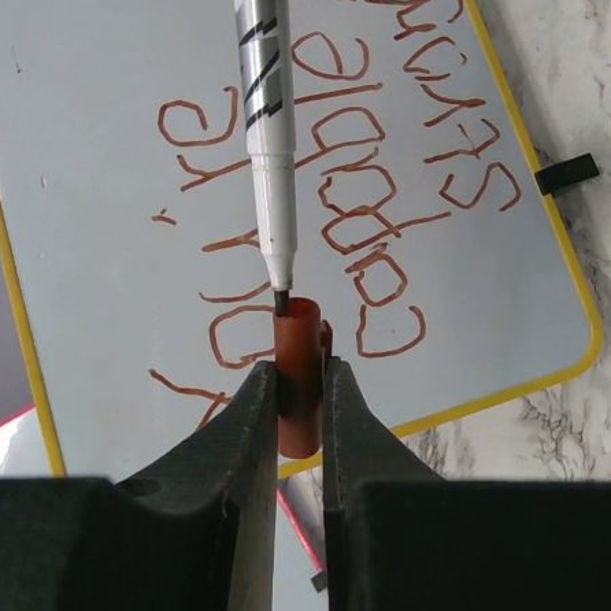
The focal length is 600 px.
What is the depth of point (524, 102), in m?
0.35
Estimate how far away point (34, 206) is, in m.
0.29
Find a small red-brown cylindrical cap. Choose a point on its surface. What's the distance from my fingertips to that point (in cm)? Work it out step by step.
Where the fingertips would meet: at (304, 375), depth ≈ 14.9 cm
Small red-brown cylindrical cap: at (296, 334), depth ≈ 13.4 cm
Ahead = object depth - fingertip depth = 13.4 - 14.9 = -1.5 cm
Right of the fingertips ≈ -0.1 cm
Down from the fingertips ≈ -1.1 cm
Straight-line distance = √(ahead² + right² + down²) = √((-1.5)² + (-0.1)² + (-1.1)²) = 1.9 cm
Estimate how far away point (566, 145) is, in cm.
33.3
